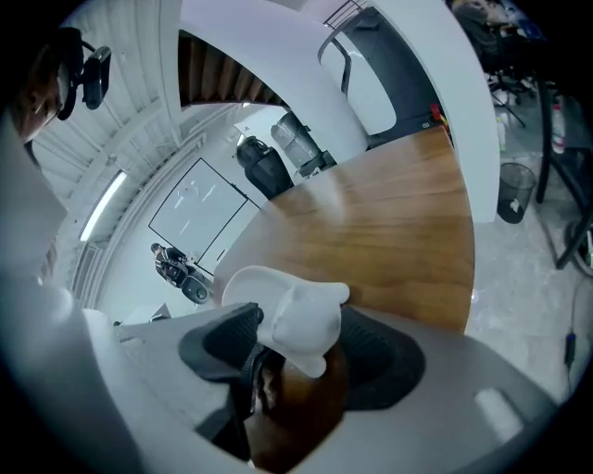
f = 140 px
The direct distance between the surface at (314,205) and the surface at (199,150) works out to 357.9 cm.
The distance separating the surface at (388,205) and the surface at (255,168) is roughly 84.3 cm.
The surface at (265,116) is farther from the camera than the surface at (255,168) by 206.0 cm.
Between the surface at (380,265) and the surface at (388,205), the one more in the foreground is the surface at (380,265).
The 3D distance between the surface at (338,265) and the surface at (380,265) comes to 5.1 cm.
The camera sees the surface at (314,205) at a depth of 33.0 cm.
